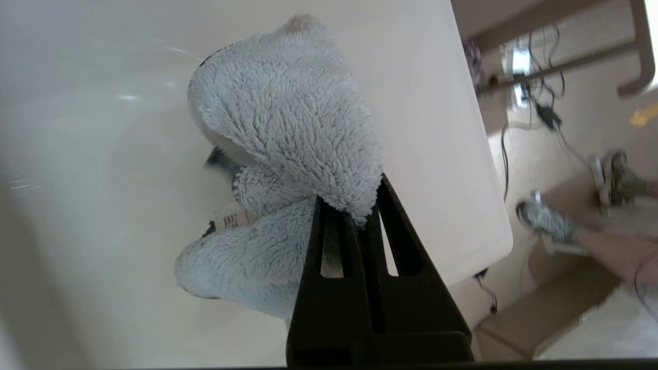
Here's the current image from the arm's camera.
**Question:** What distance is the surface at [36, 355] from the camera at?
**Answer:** Around 19.3 centimetres.

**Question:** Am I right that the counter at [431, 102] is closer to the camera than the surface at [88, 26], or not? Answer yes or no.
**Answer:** No.

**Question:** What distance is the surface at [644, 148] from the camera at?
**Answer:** Around 159.8 centimetres.

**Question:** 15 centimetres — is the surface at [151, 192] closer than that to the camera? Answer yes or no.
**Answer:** No.

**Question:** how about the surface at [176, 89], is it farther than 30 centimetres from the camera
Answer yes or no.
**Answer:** No.

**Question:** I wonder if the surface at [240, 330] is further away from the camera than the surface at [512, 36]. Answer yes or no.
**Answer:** No.

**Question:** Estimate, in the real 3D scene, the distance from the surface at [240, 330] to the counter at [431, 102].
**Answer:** Around 25.8 centimetres.

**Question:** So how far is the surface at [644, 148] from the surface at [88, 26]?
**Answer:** Around 216.7 centimetres.

